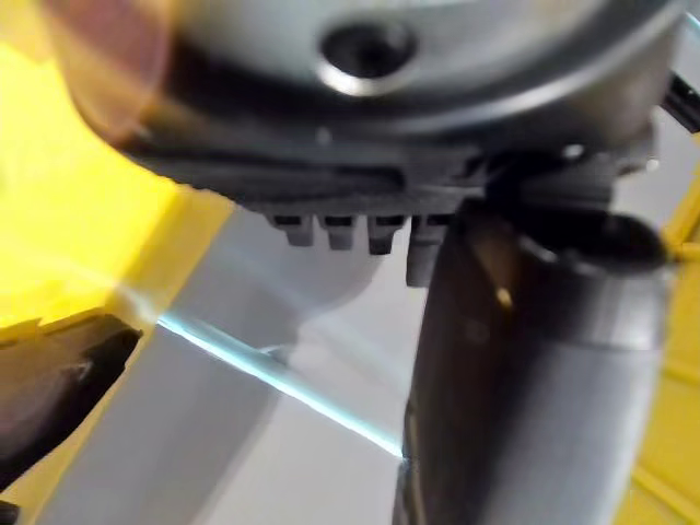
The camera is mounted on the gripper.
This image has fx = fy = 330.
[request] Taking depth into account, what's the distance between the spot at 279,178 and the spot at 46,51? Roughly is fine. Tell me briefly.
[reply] Roughly 16 centimeters in a straight line.
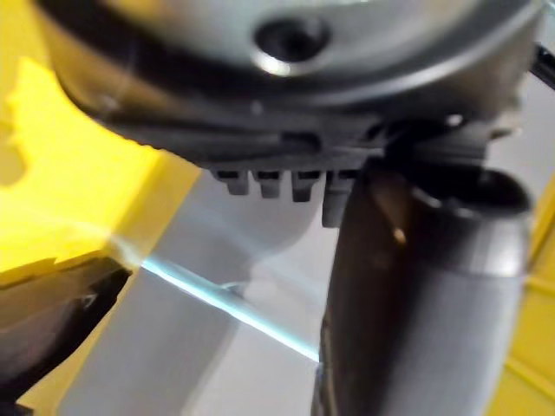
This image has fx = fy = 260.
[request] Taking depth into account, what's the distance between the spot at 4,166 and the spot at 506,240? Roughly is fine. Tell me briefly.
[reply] Roughly 22 centimeters in a straight line.
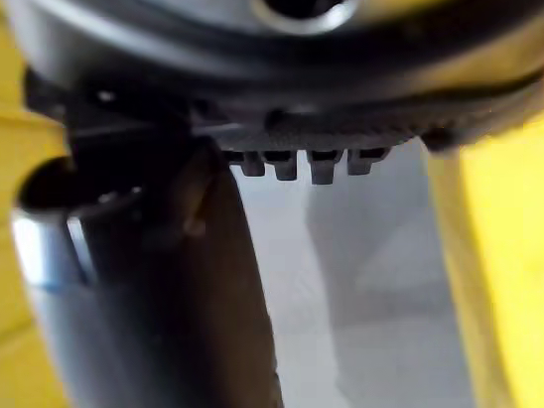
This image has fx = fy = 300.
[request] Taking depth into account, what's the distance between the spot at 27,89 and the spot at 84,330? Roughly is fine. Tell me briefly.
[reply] Roughly 5 centimeters in a straight line.
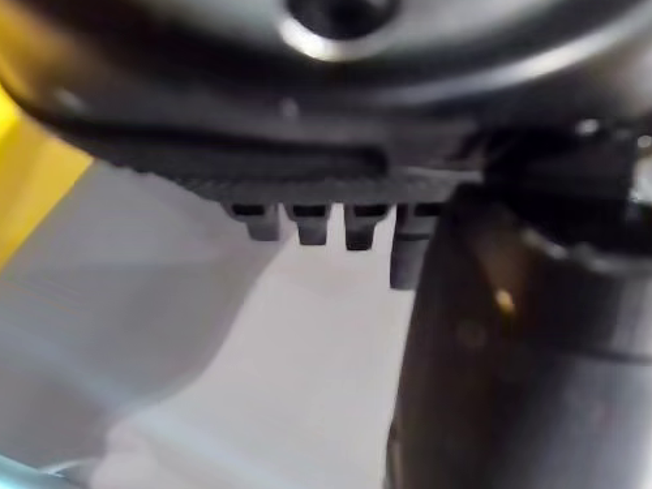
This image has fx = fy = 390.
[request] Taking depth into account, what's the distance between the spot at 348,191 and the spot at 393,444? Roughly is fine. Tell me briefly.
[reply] Roughly 5 centimeters in a straight line.
